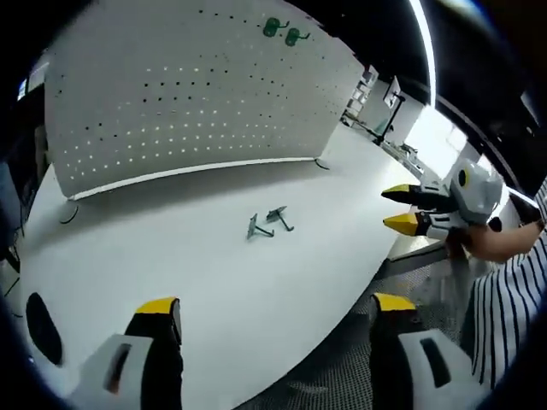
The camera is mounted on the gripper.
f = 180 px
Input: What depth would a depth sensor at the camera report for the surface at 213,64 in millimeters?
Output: 202 mm
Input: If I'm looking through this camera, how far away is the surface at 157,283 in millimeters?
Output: 174 mm
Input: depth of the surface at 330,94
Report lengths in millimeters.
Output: 391 mm
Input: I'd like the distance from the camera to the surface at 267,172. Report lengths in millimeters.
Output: 423 mm
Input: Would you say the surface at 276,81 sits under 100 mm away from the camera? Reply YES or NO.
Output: NO
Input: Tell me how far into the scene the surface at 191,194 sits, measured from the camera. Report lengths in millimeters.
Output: 296 mm
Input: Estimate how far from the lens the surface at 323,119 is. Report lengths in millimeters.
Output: 455 mm
